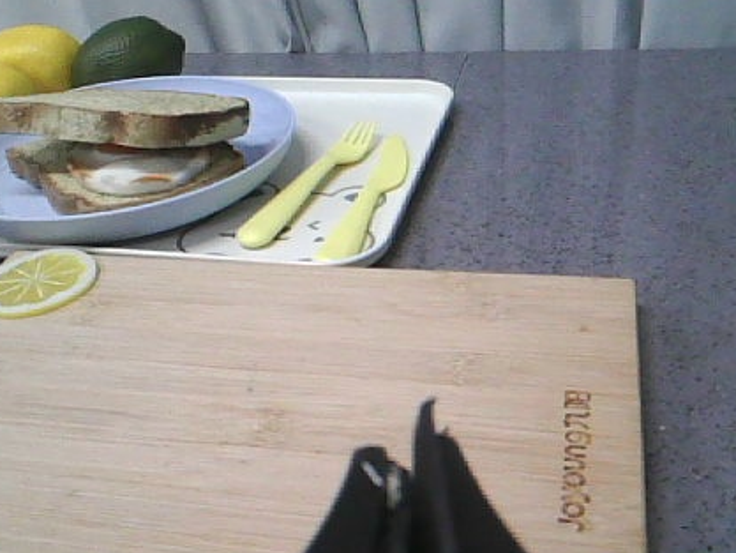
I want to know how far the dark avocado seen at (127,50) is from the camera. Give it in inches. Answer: 25.2
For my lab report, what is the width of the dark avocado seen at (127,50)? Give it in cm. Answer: 4.6
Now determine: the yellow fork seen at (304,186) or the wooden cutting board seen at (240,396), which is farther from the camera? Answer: yellow fork
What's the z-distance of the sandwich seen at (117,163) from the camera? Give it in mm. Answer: 501
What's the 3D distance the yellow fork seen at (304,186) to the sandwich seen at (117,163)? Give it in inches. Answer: 4.3
